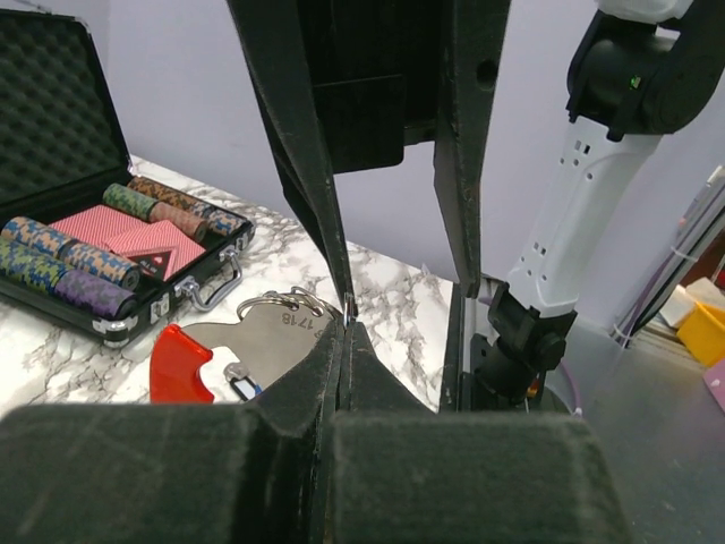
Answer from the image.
From this vantage point, how far off is the surface at (5, 125)? (in centimeters) Digits only.

50.3

From this vantage point, how far off is the surface at (269, 54)? (in centimeters) Digits only.

14.3

From this vantage point, how far off is the surface at (141, 158)? (in centimeters) Digits only.

85.7

From this vantage point, how far off is the surface at (175, 70)? (in centimeters) Digits only.

76.8

From this vantage point, how far off is the surface at (539, 517)? (in centimeters) Digits only.

2.9

